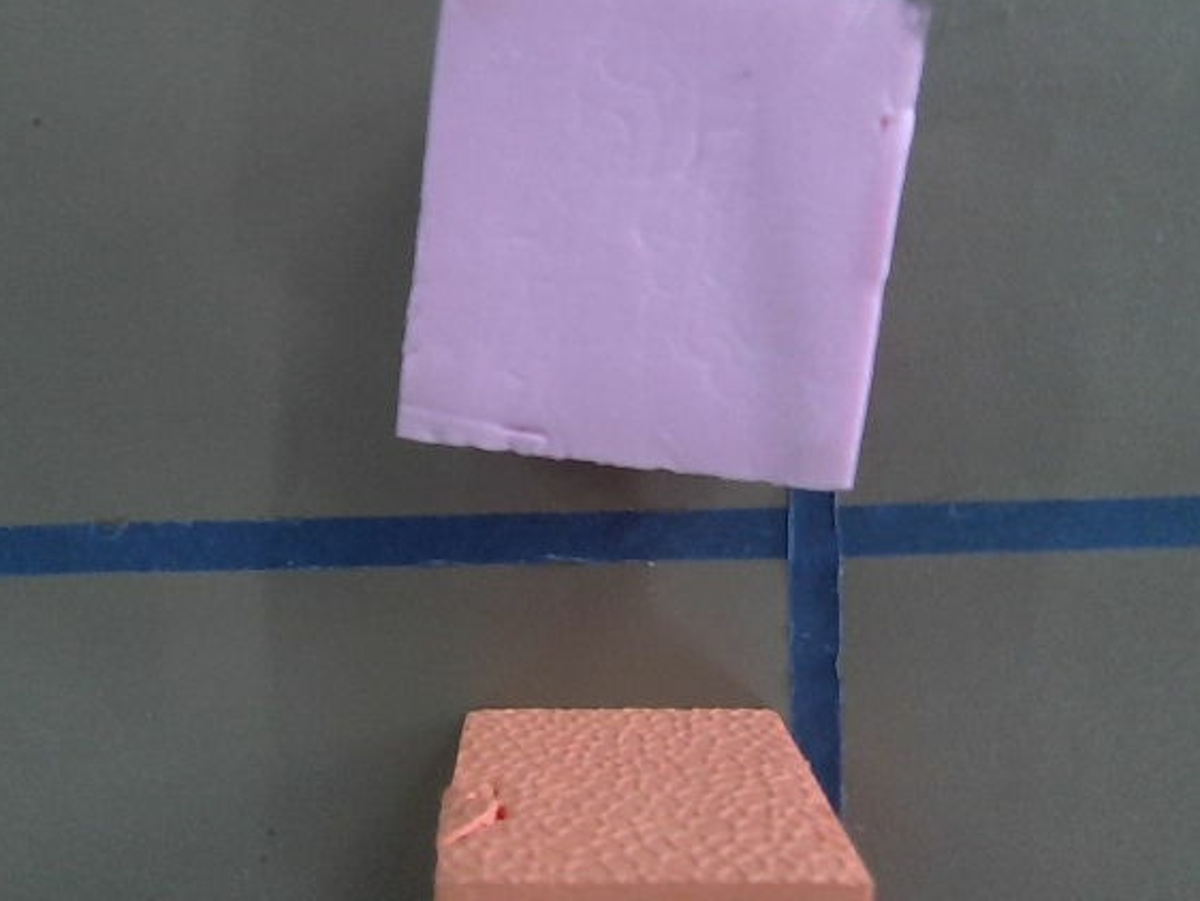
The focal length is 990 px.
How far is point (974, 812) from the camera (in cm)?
18.8
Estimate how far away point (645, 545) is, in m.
0.186
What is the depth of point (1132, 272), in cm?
18.1
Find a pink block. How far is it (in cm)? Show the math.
Pixel: (660, 191)
Edge pixels: (423, 192), (889, 246)
Span in the image = √((889 − 423)² + (246 − 192)²) = 469 px
Actual span ≈ 6.0 cm
Distance from the camera = focal length × actual span ÷ span in the image = 990 × 6.0 ÷ 469 = 12.7 cm
